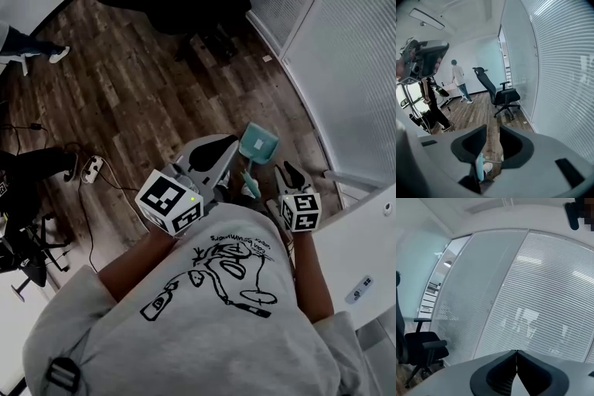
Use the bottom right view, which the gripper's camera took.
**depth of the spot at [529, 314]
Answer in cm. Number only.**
70.2

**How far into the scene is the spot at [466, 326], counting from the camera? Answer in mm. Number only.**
981

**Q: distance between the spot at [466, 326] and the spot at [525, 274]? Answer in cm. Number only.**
93.0

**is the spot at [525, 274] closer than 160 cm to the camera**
Yes

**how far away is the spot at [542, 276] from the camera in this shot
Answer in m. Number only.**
0.752

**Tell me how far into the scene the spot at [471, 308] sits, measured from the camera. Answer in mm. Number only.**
1014

